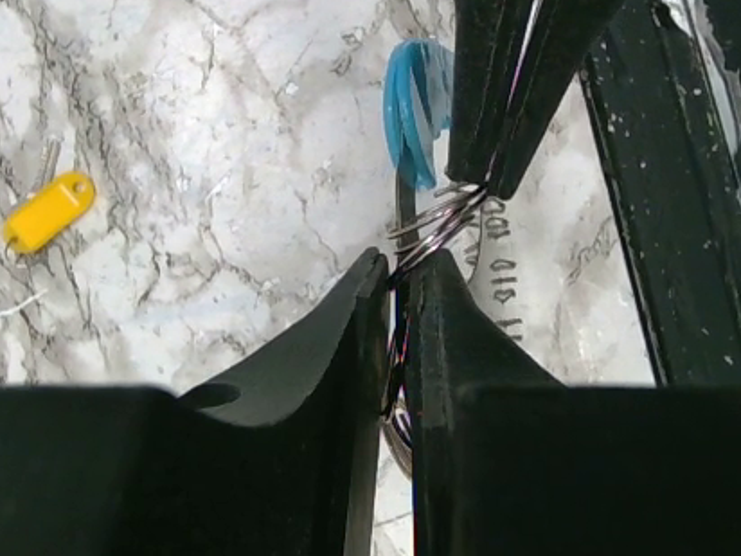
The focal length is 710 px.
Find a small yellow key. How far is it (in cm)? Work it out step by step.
Pixel: (65, 198)
Opposite edges: (9, 245), (88, 180)
Size in pixels = √((88 - 9)² + (245 - 180)²) = 102 px
Actual size ≈ 4.8 cm
Distance from the camera = focal length · actual size / size in pixels = 710 · 4.8 / 102 = 33.4 cm
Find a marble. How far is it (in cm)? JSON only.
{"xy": [209, 87], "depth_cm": 36.5}
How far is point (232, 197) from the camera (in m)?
0.358
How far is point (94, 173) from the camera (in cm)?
35.5
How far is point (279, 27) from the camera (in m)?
0.373
